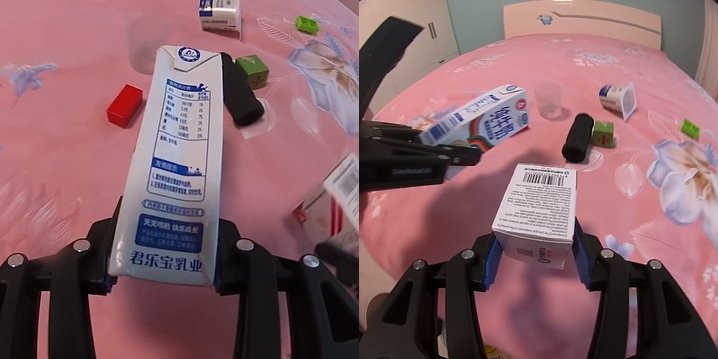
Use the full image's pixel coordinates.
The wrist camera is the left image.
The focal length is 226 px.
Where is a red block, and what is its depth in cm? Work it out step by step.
Location: (124, 105)
Edges: (113, 124), (137, 87)
Span in the image = √((137 - 113)² + (124 - 87)²) = 44 px
Actual span ≈ 4.5 cm
Distance = focal length · actual span / span in the image = 226 · 4.5 / 44 = 23.1 cm
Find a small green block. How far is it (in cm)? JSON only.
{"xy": [306, 24], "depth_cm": 30.2}
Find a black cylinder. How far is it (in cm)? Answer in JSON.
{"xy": [240, 90], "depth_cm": 21.2}
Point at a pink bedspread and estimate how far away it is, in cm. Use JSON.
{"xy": [34, 12], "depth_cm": 35.1}
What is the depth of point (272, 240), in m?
0.17
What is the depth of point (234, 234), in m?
0.09
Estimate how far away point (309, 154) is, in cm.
20.2
